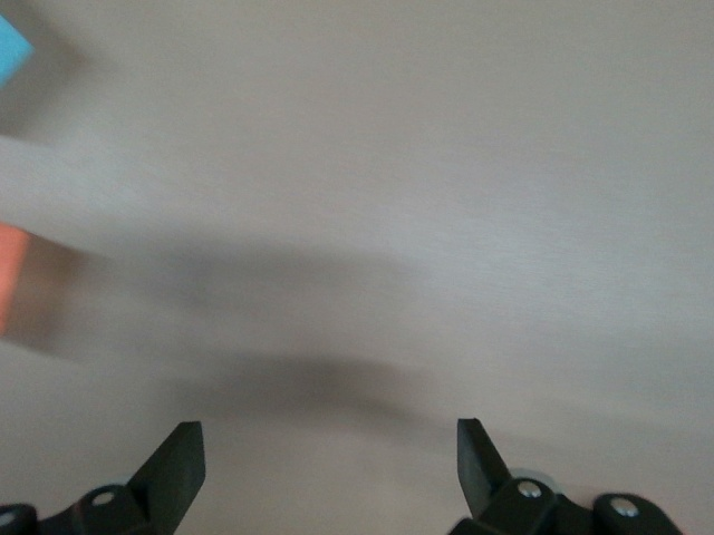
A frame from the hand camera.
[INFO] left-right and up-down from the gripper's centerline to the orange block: 7.1 inches left; 2.7 inches up
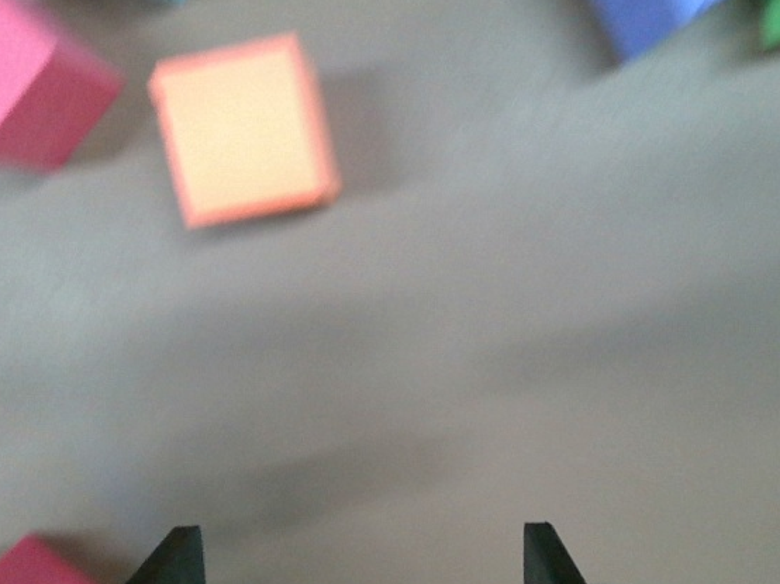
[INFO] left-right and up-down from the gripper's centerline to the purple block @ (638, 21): 4.6 inches right; 7.4 inches up
